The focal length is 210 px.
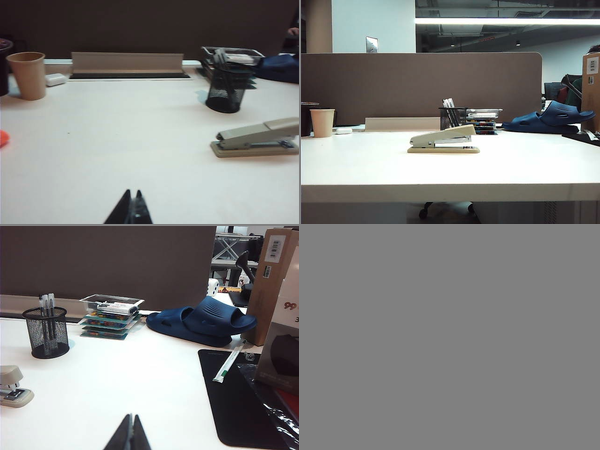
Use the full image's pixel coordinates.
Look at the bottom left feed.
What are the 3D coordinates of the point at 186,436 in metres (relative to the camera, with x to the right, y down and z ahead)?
(0.049, 0.140, 0.301)

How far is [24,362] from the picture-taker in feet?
1.52

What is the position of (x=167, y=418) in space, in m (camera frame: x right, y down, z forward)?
(0.024, 0.126, 0.333)

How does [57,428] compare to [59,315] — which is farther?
[59,315]

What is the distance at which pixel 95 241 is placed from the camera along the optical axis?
0.70 m

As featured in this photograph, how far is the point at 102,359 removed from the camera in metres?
0.49

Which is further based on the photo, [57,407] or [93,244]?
[93,244]

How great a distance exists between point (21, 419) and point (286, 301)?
0.45 metres

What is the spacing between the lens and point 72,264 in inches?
29.23

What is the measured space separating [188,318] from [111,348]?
0.733 ft

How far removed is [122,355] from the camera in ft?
1.68

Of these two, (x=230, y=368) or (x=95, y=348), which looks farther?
(x=95, y=348)

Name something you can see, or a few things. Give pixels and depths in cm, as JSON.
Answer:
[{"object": "wrapped straw", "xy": [229, 364], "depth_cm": 47.3}]

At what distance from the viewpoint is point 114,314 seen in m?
0.62

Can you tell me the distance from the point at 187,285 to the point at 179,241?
0.14 m

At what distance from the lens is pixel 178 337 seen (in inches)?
24.17

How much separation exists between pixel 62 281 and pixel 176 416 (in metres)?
0.65

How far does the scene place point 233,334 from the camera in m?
0.54
